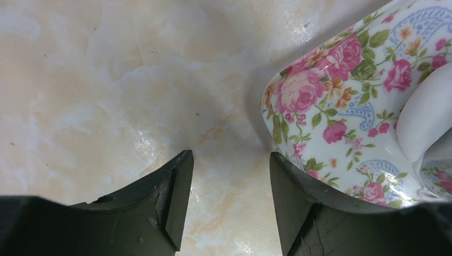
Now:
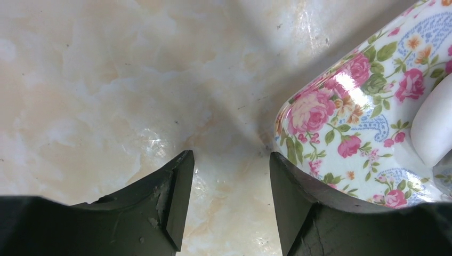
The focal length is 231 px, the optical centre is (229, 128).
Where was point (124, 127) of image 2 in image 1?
[144, 116]
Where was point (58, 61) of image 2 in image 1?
[83, 44]
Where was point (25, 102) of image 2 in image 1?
[44, 85]
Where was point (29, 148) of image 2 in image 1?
[42, 133]
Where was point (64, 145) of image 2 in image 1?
[79, 131]
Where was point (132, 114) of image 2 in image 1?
[154, 104]
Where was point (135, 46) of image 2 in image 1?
[163, 34]
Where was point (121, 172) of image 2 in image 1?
[136, 162]
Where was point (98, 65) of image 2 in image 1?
[124, 51]
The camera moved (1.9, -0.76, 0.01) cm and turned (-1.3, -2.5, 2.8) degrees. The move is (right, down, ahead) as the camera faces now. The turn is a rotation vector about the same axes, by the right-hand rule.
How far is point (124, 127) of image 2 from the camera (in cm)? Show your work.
Match in image 1: (144, 116)
Lens distortion: small
Corrected for the turn = (144, 116) rotated by (1.3, 2.5, -2.8) degrees = (155, 115)
Parallax in x = 155 - 124 = 31 px
Pixels from centre = 155 - 229 = -74 px
Depth = (focal length * move right - pixels from centre * move ahead) / parallax = (231 * 1.9 - (-74) * 0.01) / 31 = (438.9 - (-0.74)) / 31 = 439.64 / 31 = 14.2 cm
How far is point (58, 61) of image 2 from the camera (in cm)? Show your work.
Match in image 1: (83, 44)
Lens distortion: small
Corrected for the turn = (83, 44) rotated by (1.3, 2.5, -2.8) degrees = (92, 47)
Parallax in x = 92 - 58 = 34 px
Pixels from centre = 92 - 229 = -137 px
Depth = (focal length * move right - pixels from centre * move ahead) / parallax = (231 * 1.9 - (-137) * 0.01) / 34 = (438.9 - (-1.37)) / 34 = 440.27 / 34 = 12.9 cm
